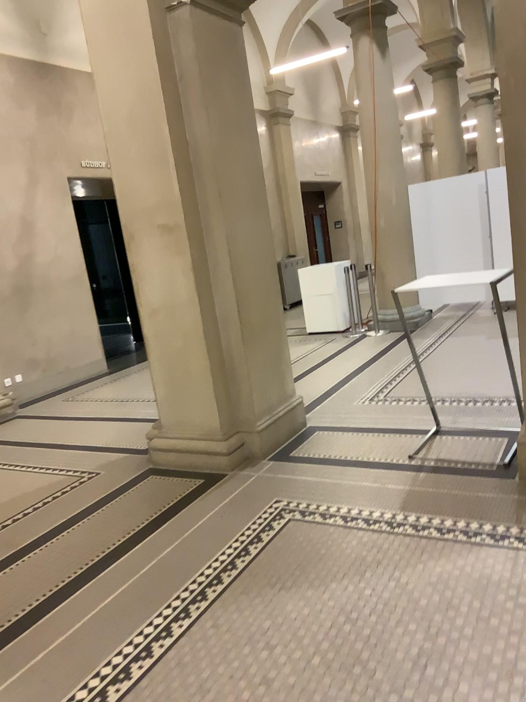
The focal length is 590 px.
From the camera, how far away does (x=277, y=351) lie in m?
4.43

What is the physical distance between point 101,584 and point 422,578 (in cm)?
152

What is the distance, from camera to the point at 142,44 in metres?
3.62

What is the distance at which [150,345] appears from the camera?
4.11 meters

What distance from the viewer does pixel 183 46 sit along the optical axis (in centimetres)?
370

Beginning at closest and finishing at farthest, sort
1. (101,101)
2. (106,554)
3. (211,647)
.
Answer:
(211,647)
(106,554)
(101,101)

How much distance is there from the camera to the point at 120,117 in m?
3.87

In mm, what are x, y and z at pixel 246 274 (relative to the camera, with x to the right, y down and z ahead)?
(-107, -488, 4145)

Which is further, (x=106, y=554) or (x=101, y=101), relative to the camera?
(x=101, y=101)

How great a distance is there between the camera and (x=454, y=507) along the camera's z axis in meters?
3.13

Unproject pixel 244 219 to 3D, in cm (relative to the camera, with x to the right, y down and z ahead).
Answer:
(-12, -86, 407)

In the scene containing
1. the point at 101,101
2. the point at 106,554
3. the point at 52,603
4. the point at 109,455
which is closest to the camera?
the point at 52,603

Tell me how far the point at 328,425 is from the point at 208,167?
85.5 inches

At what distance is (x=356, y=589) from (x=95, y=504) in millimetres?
1959

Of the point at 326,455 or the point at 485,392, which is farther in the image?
the point at 485,392

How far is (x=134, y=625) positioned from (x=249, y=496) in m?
1.22

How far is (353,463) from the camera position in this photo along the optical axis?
3.88 m

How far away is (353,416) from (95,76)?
10.3ft

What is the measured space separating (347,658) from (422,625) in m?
0.33

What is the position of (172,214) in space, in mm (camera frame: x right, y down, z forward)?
(-588, -852, 3863)

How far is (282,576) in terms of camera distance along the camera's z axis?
2703mm

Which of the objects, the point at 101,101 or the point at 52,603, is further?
the point at 101,101

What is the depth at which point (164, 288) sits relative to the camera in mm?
3961
